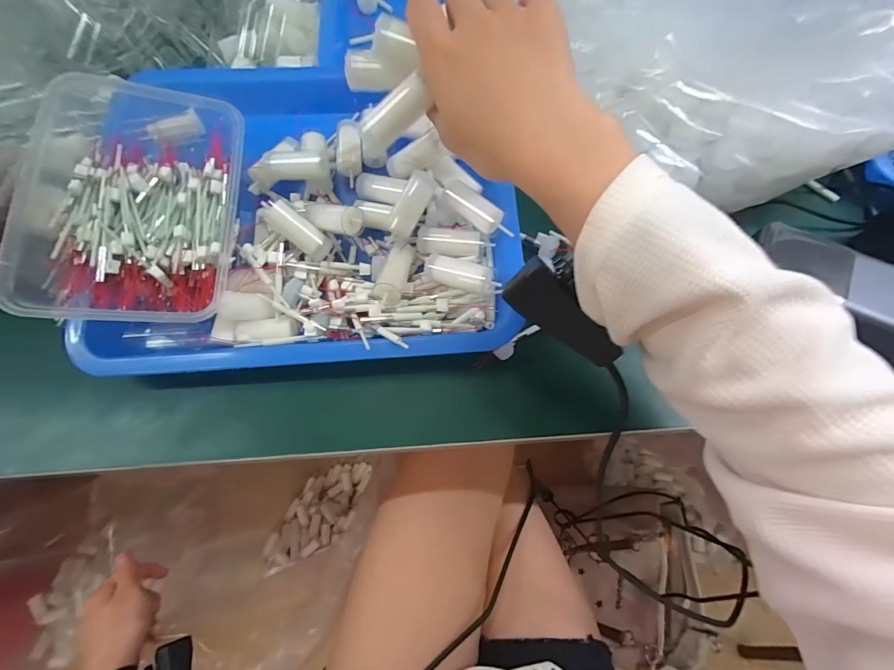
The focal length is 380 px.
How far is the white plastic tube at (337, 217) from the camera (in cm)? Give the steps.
Opposite edges: (302, 213), (363, 221)
Real size ≈ 4.6 cm
Apparent size = √((363 - 302)² + (221 - 213)²) = 62 px
Distance = focal length × real size / apparent size = 380 × 4.6 / 62 = 28.2 cm
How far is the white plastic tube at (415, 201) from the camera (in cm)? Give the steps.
Opposite edges: (429, 172), (393, 237)
Real size ≈ 5.6 cm
Apparent size = √((429 - 393)² + (237 - 172)²) = 74 px
Distance = focal length × real size / apparent size = 380 × 5.6 / 74 = 28.8 cm
